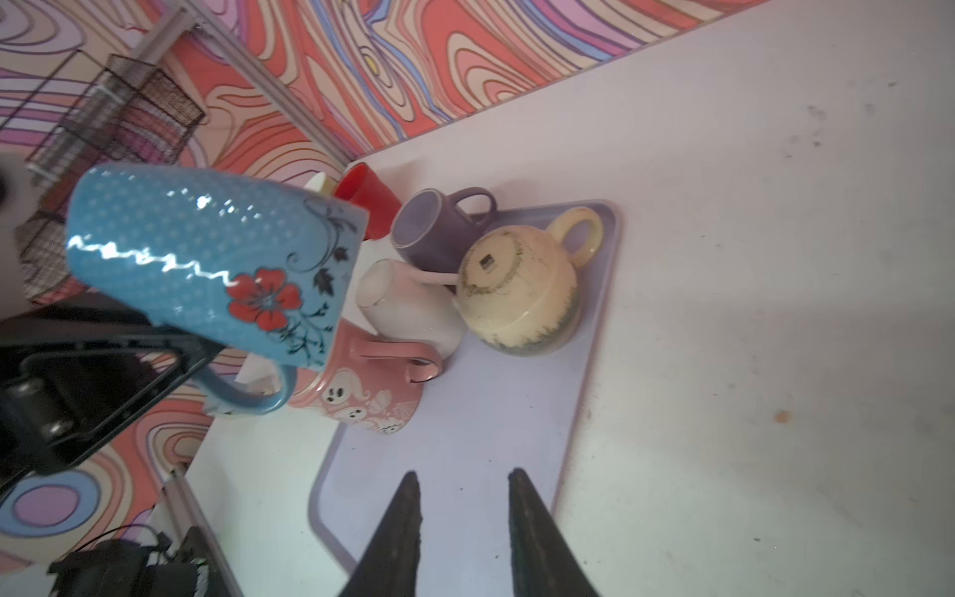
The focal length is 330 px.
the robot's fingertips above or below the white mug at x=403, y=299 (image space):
below
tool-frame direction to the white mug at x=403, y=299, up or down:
down
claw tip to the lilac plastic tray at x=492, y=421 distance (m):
0.212
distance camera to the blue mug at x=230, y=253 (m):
0.133
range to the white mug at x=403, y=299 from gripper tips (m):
0.225
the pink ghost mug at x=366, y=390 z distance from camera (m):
0.305
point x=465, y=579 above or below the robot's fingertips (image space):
below
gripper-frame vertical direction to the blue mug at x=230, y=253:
up
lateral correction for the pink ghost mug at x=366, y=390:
left
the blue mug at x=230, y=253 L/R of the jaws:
left
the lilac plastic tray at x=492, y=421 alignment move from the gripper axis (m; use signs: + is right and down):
0.033, 0.139
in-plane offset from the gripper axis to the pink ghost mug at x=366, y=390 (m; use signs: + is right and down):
-0.081, 0.121
